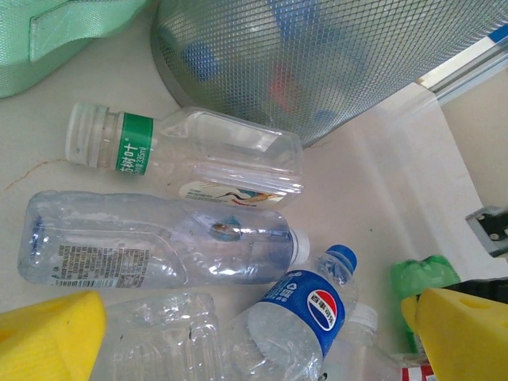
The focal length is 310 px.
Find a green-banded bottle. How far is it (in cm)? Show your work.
Position in the image: (186, 154)
Edges: (66, 138), (302, 167)
Size in pixels = sqrt((302 - 66)^2 + (167 - 138)^2) = 238 px
Real size: about 16.0 cm
Depth = focal length * real size / size in pixels = 310 * 16.0 / 238 = 20.8 cm
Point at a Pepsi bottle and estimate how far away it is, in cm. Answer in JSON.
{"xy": [305, 313], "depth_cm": 19.4}
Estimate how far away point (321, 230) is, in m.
0.32
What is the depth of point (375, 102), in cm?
25.6
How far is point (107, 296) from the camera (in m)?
0.19
